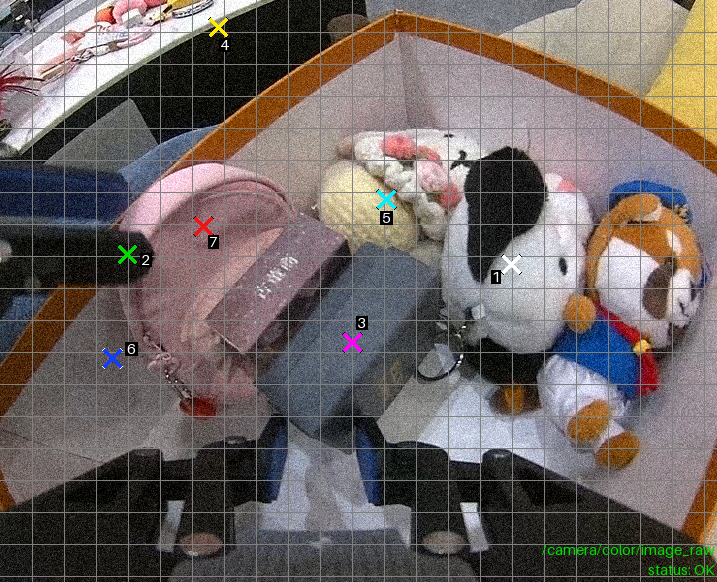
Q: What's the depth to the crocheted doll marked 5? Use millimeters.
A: 176 mm
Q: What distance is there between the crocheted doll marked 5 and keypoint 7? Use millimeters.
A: 76 mm
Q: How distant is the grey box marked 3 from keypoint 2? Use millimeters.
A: 76 mm
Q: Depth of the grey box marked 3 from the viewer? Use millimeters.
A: 137 mm
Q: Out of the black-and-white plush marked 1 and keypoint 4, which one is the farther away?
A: keypoint 4
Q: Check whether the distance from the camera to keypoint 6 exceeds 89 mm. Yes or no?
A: yes
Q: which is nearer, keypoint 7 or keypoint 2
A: keypoint 2
